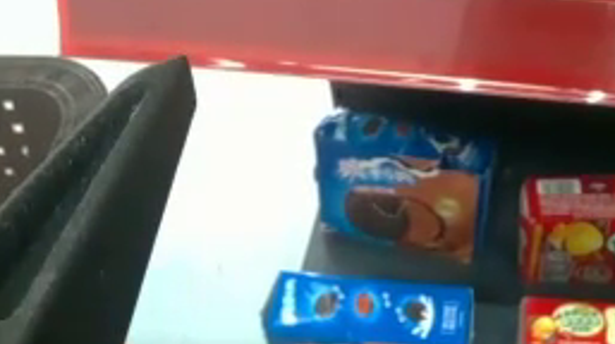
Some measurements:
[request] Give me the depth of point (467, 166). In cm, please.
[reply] Roughly 56.3 centimeters.
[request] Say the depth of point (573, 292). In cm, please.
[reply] I'd say 57.8 centimeters.
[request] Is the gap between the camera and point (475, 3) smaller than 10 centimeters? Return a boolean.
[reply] False
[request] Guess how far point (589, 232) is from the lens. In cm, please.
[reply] It's about 54.2 centimeters away.
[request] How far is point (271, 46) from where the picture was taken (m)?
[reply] It's roughly 0.274 meters from the lens.
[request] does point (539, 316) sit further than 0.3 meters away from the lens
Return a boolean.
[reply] True
